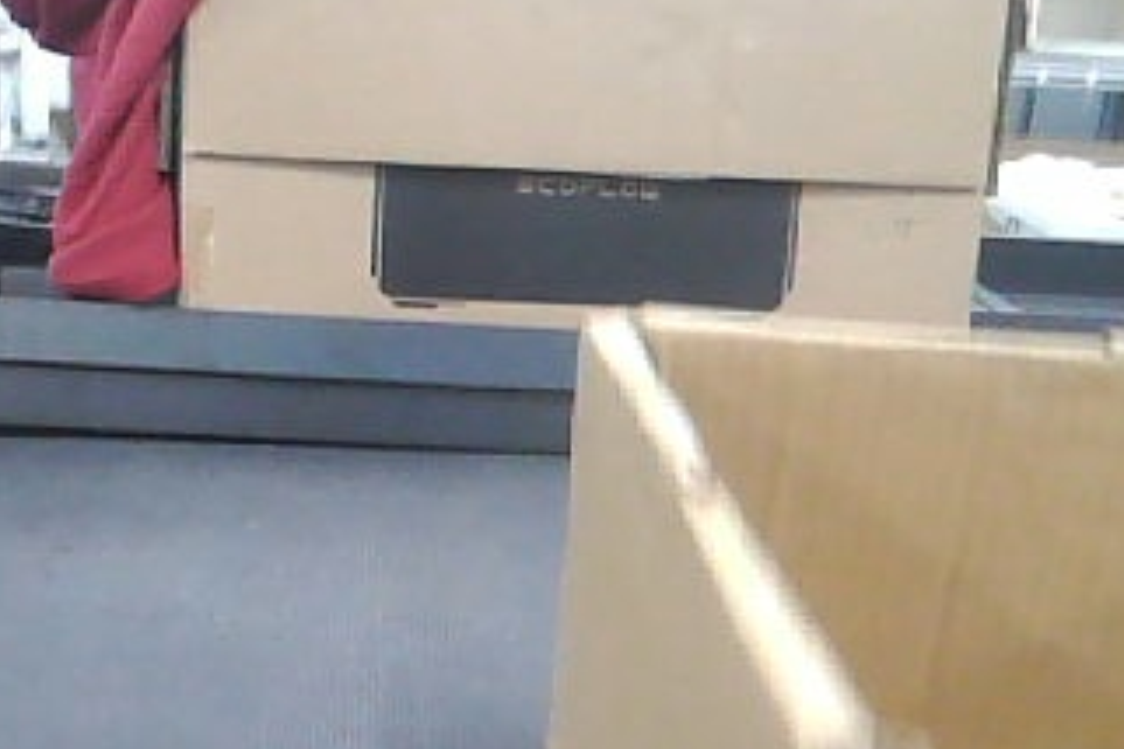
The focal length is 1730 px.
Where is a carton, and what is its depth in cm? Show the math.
Location: (488, 124)
Edge pixels: (184, 110), (992, 145)
Span in the image = sqrt((992 - 184)**2 + (145 - 110)**2) = 809 px
True span ~ 44.8 cm
Distance = focal length * true span / span in the image = 1730 * 44.8 / 809 = 95.8 cm
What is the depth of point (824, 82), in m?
0.95
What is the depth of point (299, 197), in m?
0.96
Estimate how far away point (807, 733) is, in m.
0.24
